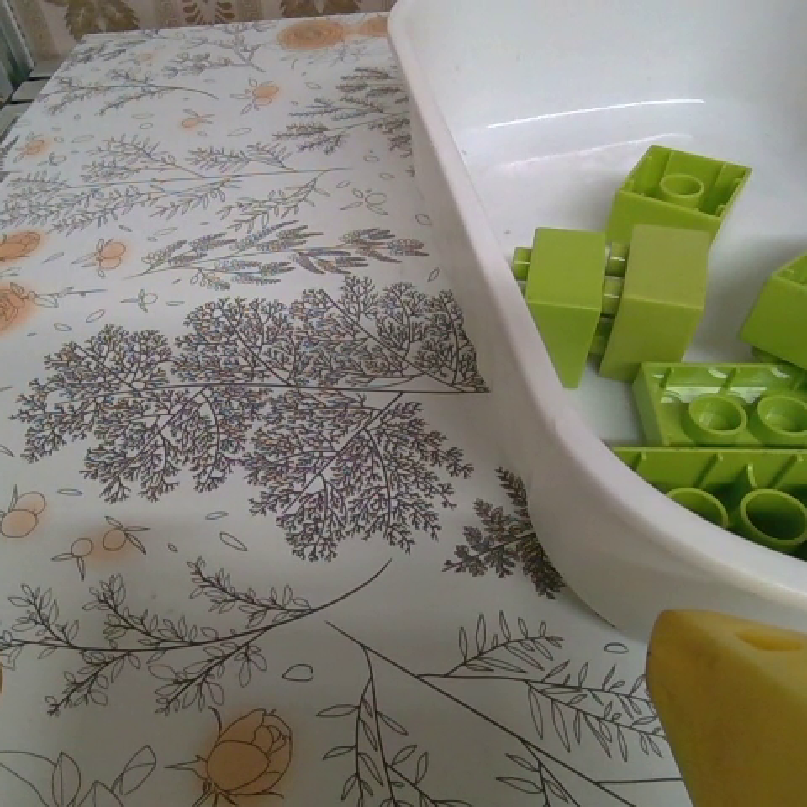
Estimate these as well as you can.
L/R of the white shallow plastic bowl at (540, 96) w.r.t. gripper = right
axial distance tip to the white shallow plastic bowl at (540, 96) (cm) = 22.3
